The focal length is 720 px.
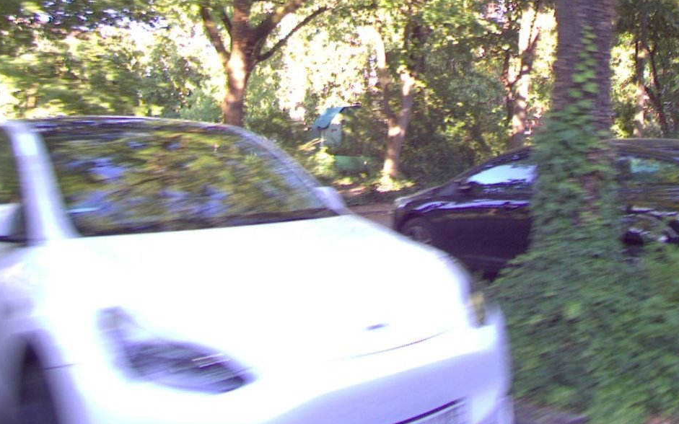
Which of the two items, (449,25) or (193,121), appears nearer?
(193,121)

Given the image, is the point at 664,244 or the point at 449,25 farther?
the point at 449,25

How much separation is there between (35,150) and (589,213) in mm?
3272

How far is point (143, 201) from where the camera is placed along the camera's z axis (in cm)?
473

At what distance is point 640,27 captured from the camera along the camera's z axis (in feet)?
75.9

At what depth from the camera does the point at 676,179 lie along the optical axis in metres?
5.75

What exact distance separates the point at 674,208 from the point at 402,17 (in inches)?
576

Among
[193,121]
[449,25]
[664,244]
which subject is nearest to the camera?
[193,121]

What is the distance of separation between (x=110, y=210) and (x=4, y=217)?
6.05 ft

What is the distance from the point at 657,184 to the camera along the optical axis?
584 centimetres

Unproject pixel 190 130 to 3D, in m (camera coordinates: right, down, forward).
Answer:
(-0.84, -0.45, 4.06)

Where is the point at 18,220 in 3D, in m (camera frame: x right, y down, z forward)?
(-1.44, 0.03, 3.27)

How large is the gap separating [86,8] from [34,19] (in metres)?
0.89

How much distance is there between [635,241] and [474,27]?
10.1 metres

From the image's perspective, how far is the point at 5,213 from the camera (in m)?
3.54

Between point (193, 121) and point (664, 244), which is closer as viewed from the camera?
point (193, 121)

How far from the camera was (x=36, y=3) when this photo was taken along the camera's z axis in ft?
38.9

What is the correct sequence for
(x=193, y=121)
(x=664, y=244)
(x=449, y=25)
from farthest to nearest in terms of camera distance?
(x=449, y=25) → (x=664, y=244) → (x=193, y=121)

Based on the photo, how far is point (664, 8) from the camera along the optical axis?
2011 centimetres

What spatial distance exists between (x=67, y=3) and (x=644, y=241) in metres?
11.9

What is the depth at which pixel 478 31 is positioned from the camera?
15.1m

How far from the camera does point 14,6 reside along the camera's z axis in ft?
38.8

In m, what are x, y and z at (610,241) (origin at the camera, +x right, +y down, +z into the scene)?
(2.31, 0.23, 6.09)
